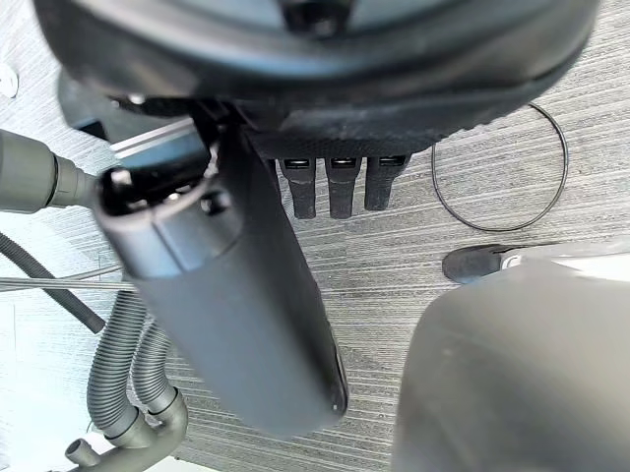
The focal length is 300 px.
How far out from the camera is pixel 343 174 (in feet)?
0.454

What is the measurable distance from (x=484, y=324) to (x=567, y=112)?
51.4 centimetres

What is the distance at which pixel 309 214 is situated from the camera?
17.8 centimetres

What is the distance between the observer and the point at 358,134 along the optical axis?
0.067 meters

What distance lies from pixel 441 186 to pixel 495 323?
437 millimetres

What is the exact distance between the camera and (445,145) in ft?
1.826

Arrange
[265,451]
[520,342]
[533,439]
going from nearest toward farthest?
1. [533,439]
2. [520,342]
3. [265,451]

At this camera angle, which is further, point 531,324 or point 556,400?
point 531,324

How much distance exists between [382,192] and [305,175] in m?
0.045

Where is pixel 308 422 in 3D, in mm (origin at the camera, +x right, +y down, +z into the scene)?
(-3, 43, 71)

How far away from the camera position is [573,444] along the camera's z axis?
10.2cm

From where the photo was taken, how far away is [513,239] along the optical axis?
511 millimetres

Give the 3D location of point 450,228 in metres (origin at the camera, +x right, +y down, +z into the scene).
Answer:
(0.242, -0.024, 0.551)

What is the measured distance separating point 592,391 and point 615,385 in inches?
0.41

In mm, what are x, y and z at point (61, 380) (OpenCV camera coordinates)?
(-896, 481, 1022)

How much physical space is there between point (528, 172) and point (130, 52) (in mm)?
608

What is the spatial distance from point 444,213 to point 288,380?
1.817ft

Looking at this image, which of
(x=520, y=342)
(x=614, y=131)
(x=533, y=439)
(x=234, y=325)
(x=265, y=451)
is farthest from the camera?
(x=265, y=451)

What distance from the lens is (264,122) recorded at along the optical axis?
0.203 ft

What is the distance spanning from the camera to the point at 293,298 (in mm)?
60

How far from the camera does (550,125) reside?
493mm

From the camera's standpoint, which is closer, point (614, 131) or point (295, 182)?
point (295, 182)

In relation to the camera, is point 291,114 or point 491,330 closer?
point 291,114
